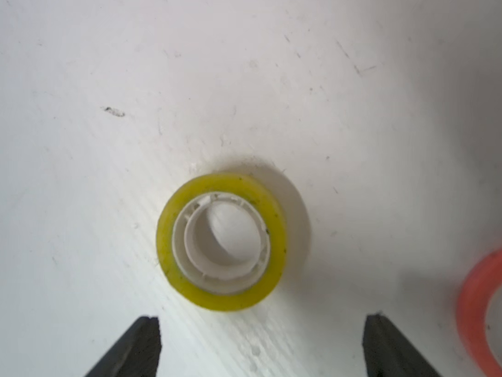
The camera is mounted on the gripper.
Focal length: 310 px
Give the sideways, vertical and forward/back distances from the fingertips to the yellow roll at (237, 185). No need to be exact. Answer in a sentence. Move the gripper 1 cm to the left, 3 cm up and 3 cm forward.
